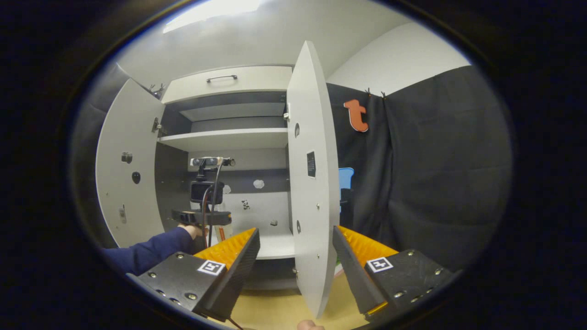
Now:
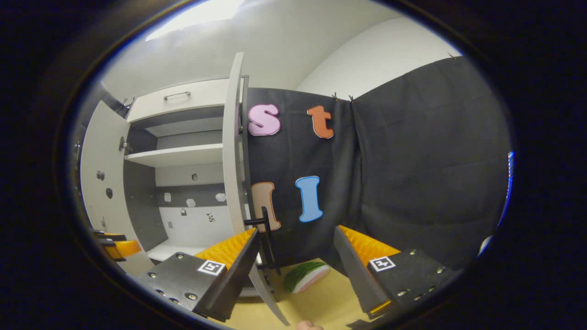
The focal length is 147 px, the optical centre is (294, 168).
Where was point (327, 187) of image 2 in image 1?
[360, 179]
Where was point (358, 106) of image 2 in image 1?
[390, 103]
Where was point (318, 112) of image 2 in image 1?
[354, 106]
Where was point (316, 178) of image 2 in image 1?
[351, 169]
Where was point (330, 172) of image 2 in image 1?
[364, 165]
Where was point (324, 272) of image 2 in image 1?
hidden
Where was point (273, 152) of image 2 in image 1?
hidden
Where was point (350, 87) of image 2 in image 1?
[381, 84]
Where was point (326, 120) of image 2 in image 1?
[361, 114]
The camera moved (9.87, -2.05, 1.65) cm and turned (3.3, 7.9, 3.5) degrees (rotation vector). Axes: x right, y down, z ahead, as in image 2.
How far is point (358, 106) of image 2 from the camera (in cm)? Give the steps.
Same point in image 1: (390, 103)
Lens distortion: too large to triangulate
Estimated depth ~ 102.9 cm
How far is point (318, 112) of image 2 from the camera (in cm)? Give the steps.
Same point in image 1: (354, 106)
Lens distortion: too large to triangulate
Estimated depth ~ 100.4 cm
